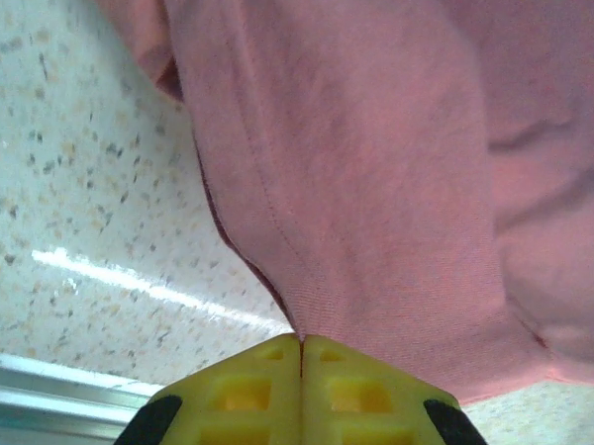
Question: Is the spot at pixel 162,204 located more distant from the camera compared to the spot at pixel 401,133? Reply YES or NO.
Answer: YES

